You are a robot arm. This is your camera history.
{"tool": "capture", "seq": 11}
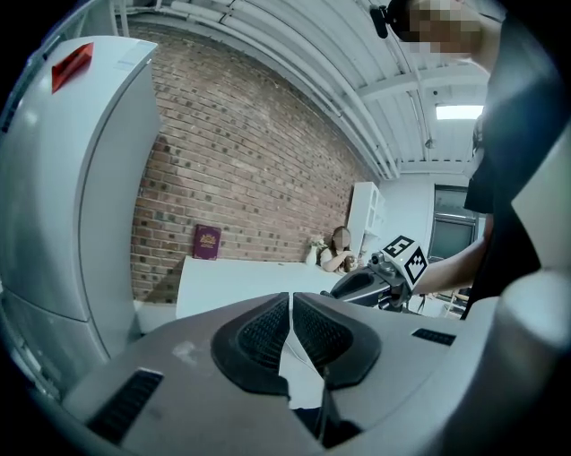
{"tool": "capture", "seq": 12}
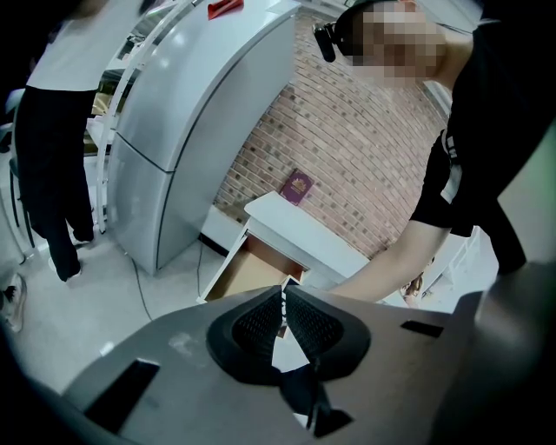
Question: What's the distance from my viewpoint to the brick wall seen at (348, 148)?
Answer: The depth is 0.800 m.

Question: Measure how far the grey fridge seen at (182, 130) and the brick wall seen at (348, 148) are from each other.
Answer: Roughly 0.963 m.

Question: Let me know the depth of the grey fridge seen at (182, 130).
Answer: About 0.318 m from the camera.

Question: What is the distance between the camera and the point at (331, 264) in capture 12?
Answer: I'd say 0.458 m.

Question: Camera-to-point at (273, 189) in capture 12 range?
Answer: Estimated at 0.942 m.

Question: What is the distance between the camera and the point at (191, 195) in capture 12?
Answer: Its depth is about 0.612 m.

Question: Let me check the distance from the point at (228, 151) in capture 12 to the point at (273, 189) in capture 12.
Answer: ~0.400 m

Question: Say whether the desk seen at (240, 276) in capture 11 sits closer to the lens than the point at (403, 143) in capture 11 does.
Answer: Yes.

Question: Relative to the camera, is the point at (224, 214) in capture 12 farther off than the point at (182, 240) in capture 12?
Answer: Yes.

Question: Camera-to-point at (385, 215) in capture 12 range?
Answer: About 0.934 m.

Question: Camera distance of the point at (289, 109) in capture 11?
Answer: Close to 1.054 m.

